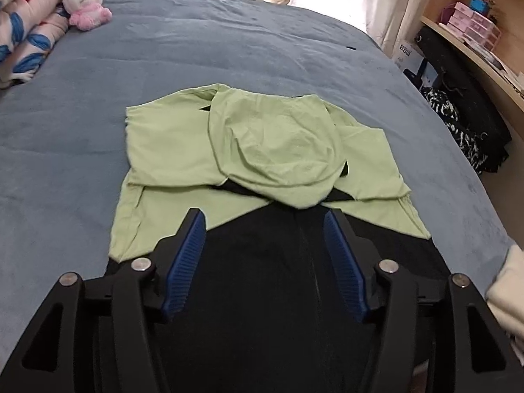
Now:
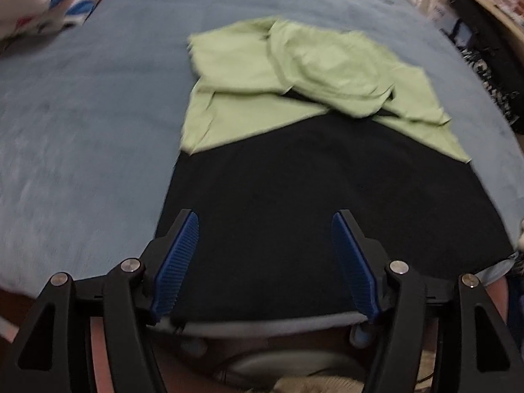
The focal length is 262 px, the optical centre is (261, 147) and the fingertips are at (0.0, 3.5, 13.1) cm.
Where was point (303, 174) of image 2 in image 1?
[234, 285]
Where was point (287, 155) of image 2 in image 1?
[218, 264]
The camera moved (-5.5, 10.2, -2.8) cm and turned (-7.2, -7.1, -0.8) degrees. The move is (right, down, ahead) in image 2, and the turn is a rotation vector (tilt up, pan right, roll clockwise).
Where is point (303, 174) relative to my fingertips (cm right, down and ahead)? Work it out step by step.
In image 1: (234, 285)
Lens distortion: too large to triangulate
Estimated depth ≈ 35.2 cm
Right of the camera = (x − centre x) × depth / focal length = (303 − 261) × 35.2 / 262 = 5.6 cm
Down from the camera = (y − centre y) × depth / focal length = (174 − 147) × 35.2 / 262 = 3.6 cm
From the fingertips = (right, down, depth) − fingertips = (5.6, 3.6, 35.2) − (0.0, 3.5, 13.1) = (5.6, 0.1, 22.1) cm
Between the fingers? no
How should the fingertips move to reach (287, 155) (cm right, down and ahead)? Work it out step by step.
In image 1: (218, 264)
Lens distortion: too large to triangulate
Estimated depth ≈ 36.9 cm
Right of the camera = (x − centre x) × depth / focal length = (287 − 261) × 36.9 / 262 = 3.7 cm
Down from the camera = (y − centre y) × depth / focal length = (155 − 147) × 36.9 / 262 = 1.1 cm
From the fingertips = (right, down, depth) − fingertips = (3.7, 1.1, 36.9) − (0.0, 3.5, 13.1) = (3.7, -2.4, 23.8) cm
Between the fingers? no
